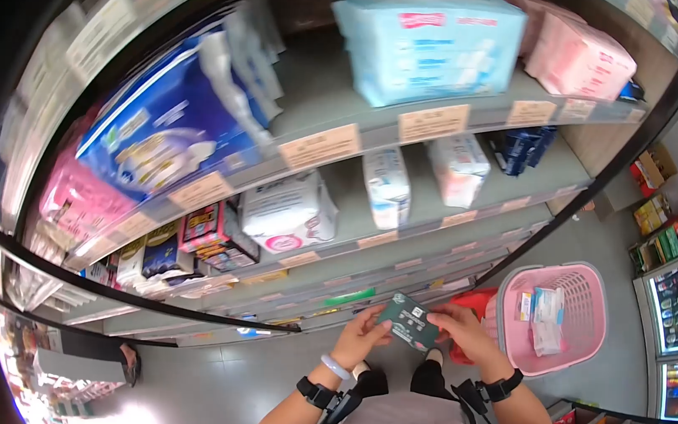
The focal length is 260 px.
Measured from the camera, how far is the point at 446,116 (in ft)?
0.566

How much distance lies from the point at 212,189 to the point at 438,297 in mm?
1174

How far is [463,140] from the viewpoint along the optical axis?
30.0 cm

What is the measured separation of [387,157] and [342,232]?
122 millimetres

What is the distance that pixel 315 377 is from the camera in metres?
0.332

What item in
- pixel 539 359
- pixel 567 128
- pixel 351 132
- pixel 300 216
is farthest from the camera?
pixel 539 359

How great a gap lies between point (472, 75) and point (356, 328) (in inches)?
14.87

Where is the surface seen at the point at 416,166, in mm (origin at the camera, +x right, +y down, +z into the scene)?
(118, -73, 387)

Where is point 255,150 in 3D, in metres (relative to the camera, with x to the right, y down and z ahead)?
(-0.061, -0.045, 0.178)

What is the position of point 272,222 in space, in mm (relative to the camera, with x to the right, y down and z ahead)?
(-79, 11, 302)

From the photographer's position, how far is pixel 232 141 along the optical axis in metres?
0.164

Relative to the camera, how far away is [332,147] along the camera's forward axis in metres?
0.188

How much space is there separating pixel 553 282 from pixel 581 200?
45.7 cm

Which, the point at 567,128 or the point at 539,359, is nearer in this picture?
the point at 567,128

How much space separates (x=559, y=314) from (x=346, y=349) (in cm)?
80.6

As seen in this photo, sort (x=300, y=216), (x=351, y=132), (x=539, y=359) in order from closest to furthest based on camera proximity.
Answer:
(x=351, y=132) < (x=300, y=216) < (x=539, y=359)

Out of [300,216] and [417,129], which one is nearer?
[417,129]

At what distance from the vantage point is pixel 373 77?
0.170 meters

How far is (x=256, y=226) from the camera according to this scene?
0.306 metres

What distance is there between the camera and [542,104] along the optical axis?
0.161 metres

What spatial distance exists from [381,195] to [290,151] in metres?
0.135

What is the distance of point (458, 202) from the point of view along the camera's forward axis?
1.083ft
